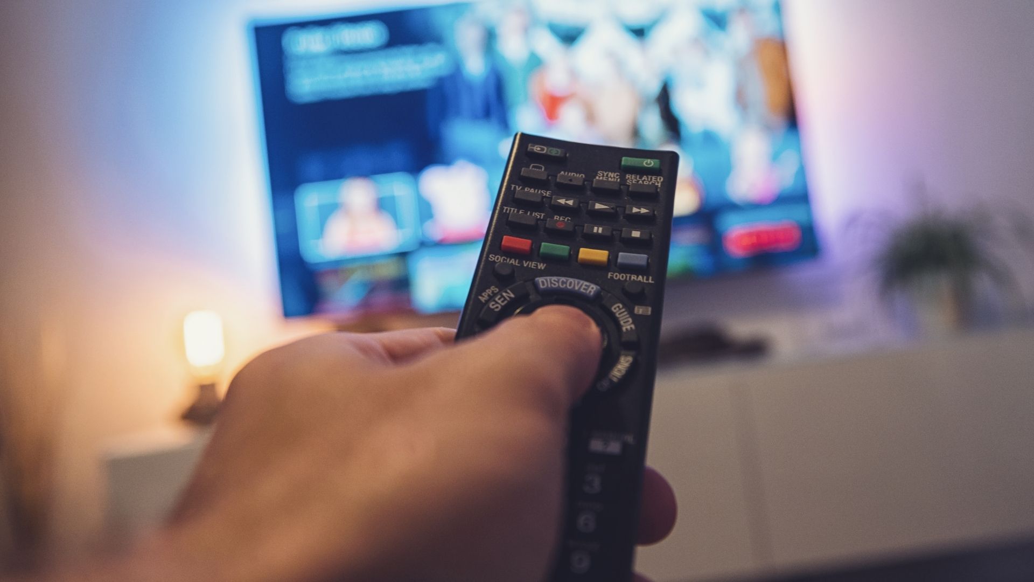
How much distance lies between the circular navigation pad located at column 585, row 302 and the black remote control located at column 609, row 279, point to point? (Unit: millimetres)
12 mm
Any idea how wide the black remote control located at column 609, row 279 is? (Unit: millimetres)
57 mm
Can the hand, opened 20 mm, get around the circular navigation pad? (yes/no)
no
